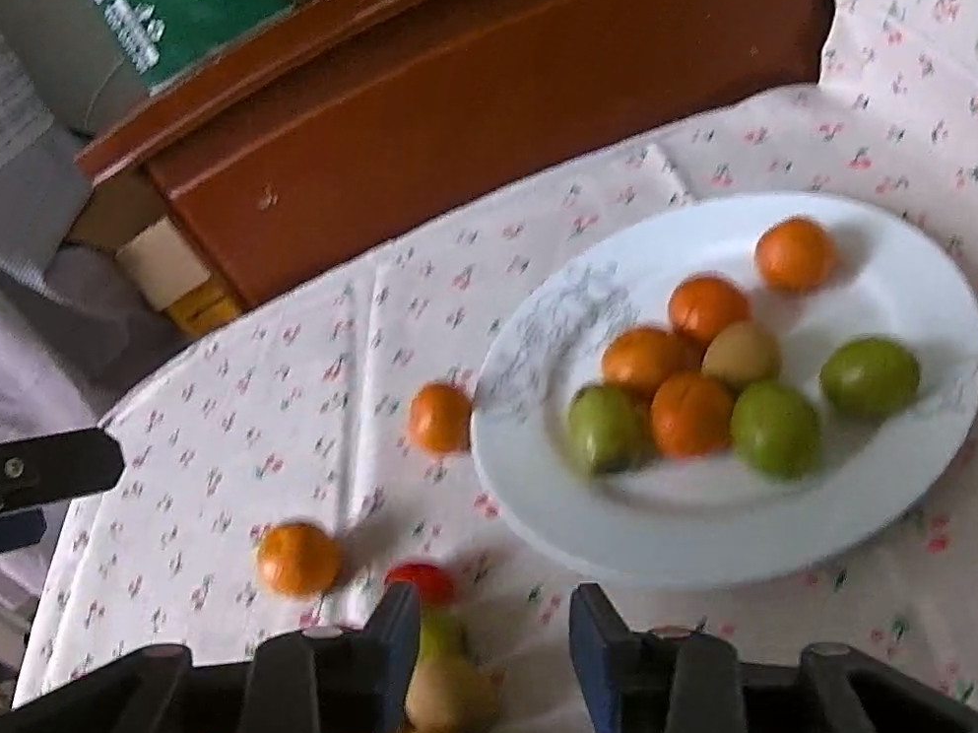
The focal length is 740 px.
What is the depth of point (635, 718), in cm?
9.5
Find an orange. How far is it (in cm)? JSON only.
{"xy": [691, 408], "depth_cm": 23.6}
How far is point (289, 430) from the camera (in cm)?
37.7
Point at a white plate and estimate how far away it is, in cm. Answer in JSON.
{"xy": [696, 523], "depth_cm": 22.6}
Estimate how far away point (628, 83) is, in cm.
39.0
